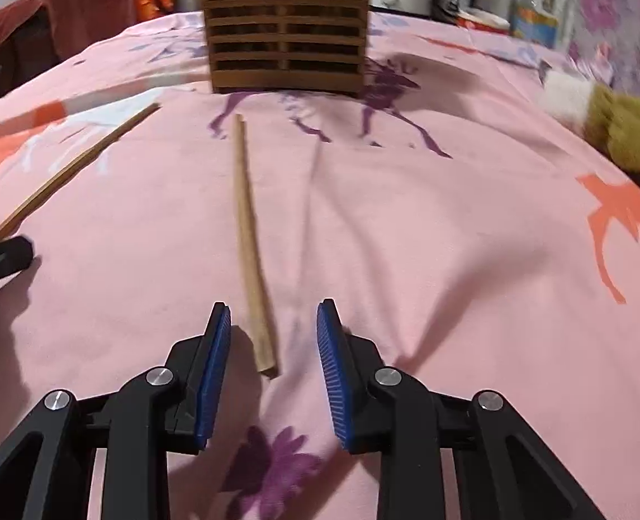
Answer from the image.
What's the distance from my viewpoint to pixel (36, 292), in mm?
123 mm
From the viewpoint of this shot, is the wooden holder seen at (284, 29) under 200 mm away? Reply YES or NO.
NO
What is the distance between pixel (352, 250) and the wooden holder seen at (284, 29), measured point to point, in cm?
20.6 cm
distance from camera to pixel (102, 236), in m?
0.152 m
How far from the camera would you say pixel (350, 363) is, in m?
0.088 m
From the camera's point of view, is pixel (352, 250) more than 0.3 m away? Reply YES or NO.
NO
